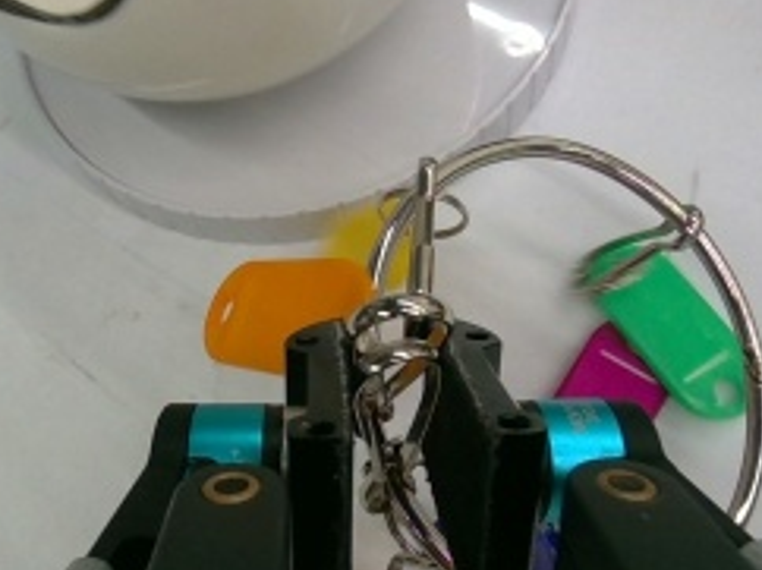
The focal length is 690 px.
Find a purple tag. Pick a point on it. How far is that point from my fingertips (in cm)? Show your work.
Where the fingertips would meet: at (368, 391), depth ≈ 11.2 cm
Purple tag: at (609, 376), depth ≈ 16.1 cm
Forward = object depth - fingertip depth = 16.1 - 11.2 = 4.9 cm
Right of the fingertips ≈ 6.0 cm
Down from the fingertips ≈ -0.1 cm
Straight-line distance = √(forward² + right² + down²) = √(4.9² + 6.0² + (-0.1)²) = 7.7 cm
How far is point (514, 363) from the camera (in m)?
0.169
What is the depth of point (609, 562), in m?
0.061
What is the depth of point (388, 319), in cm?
11.7
